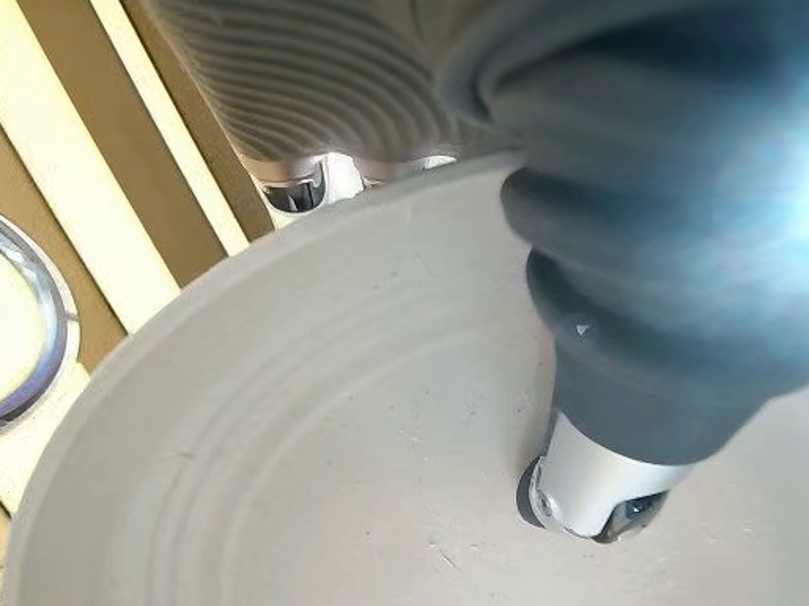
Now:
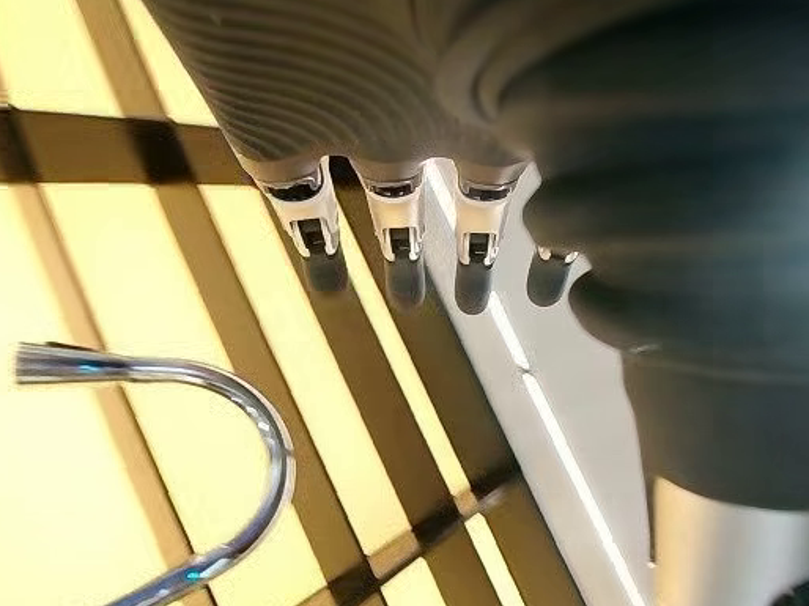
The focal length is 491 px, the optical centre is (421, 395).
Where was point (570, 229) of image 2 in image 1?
on the gripper
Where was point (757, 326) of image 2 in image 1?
on the gripper
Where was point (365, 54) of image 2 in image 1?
on the gripper
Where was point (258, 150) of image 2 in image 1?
on the gripper
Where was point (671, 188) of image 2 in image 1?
on the gripper
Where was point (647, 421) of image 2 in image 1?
on the gripper
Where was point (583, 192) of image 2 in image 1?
on the gripper
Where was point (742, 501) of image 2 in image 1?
on the gripper
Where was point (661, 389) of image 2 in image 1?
on the gripper
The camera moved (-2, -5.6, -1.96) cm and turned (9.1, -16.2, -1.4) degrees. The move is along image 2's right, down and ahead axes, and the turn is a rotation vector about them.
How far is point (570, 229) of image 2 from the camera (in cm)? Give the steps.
In image 1: it moves with the camera, so can't triangulate
Depth ≈ 6.4 cm
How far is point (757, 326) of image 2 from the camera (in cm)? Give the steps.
In image 1: it moves with the camera, so can't triangulate
Depth ≈ 6.0 cm
